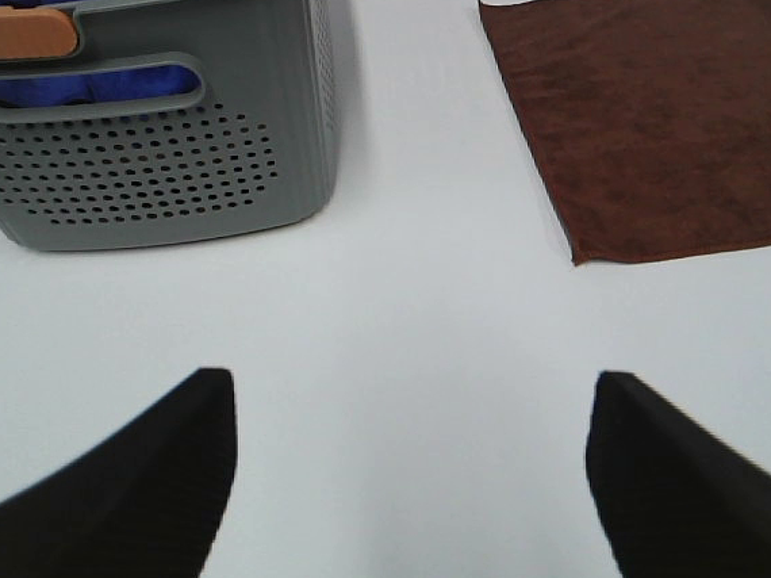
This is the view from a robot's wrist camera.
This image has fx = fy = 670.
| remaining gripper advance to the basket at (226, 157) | 11.7 inches |
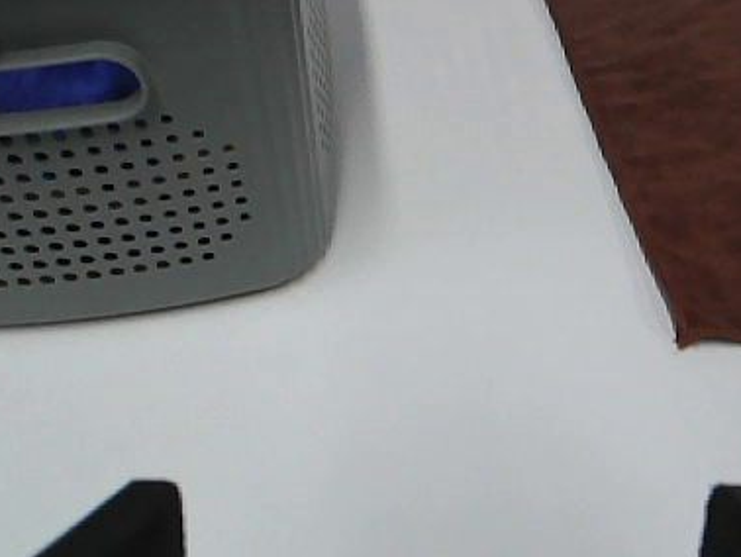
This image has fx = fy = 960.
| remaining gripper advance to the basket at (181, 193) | 11.8 inches |
